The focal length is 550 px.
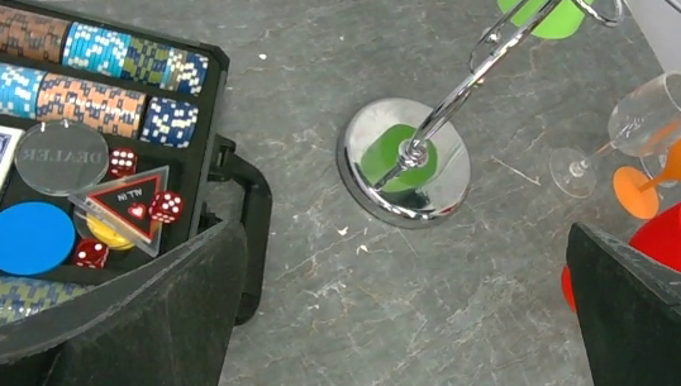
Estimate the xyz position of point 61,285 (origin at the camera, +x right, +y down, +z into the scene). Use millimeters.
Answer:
(-178, 59, 382)

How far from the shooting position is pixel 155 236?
0.422m

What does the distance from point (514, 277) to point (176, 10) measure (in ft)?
1.444

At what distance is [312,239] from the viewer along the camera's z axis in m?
0.509

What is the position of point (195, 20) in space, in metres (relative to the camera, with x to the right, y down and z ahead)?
(-0.144, -0.175, 0.571)

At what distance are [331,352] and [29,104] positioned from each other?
0.973 ft

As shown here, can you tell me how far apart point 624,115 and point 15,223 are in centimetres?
53.7

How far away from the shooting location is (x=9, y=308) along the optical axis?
36.6 centimetres

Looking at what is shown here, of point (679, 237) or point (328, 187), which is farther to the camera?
point (328, 187)

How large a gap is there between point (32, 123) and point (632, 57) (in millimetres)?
780

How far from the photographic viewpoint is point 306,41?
0.603 metres

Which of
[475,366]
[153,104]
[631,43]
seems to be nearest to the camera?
[153,104]

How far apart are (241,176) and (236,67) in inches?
5.55

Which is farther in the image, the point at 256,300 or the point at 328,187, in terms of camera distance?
the point at 328,187

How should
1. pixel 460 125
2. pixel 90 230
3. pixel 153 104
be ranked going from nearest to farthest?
pixel 90 230 < pixel 153 104 < pixel 460 125

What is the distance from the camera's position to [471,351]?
50.9cm

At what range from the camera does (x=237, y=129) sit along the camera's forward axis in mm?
533

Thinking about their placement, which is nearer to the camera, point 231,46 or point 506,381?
point 506,381

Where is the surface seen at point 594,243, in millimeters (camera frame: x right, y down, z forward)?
(60, 12, 122)

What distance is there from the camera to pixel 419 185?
54.6 centimetres

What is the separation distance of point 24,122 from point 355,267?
0.923ft

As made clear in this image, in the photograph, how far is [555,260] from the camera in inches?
22.91

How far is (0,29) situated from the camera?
43.7cm
